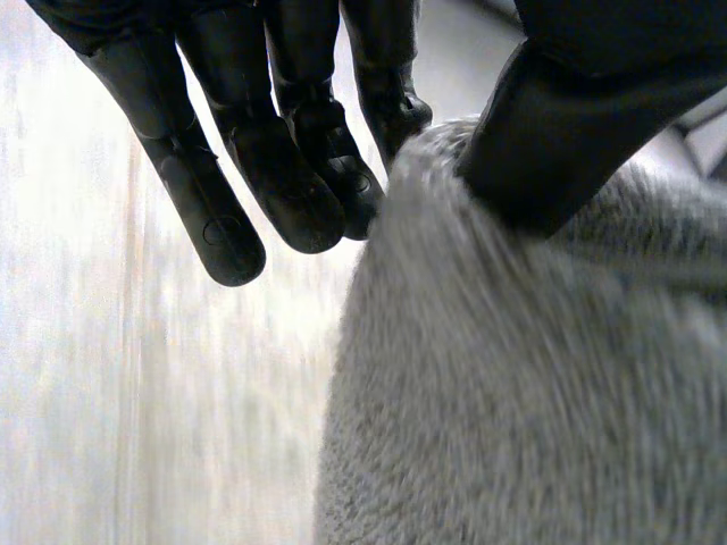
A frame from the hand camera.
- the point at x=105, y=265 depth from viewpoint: 22.1 in
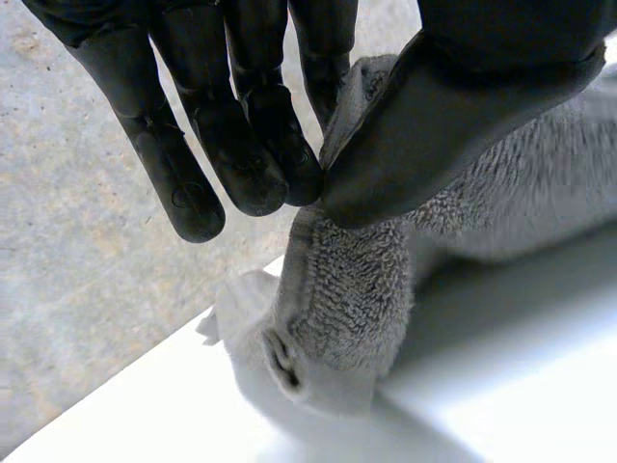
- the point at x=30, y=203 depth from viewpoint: 18.2 in
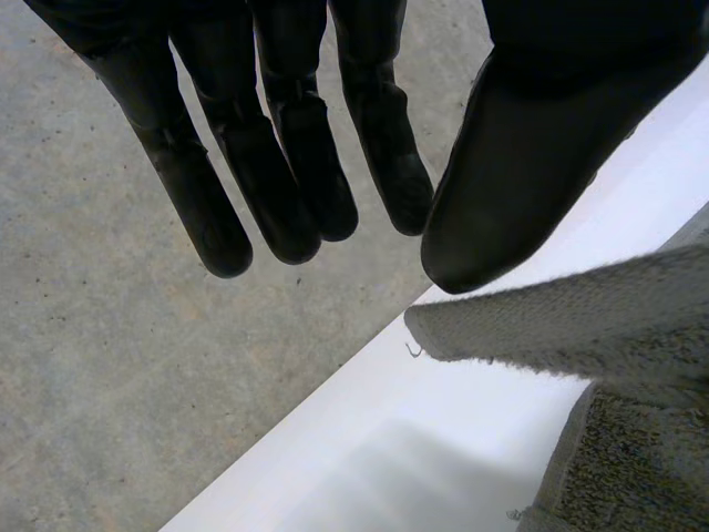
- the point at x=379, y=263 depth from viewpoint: 19.4 in
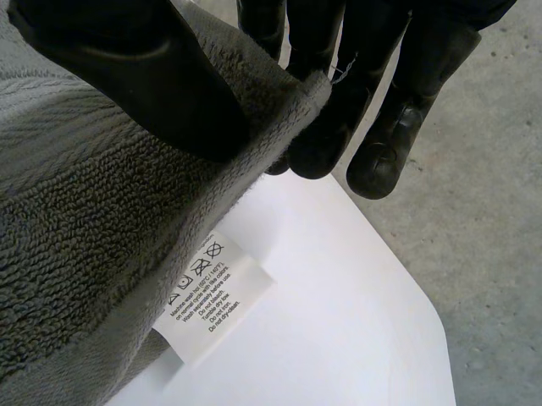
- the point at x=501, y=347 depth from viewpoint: 20.6 in
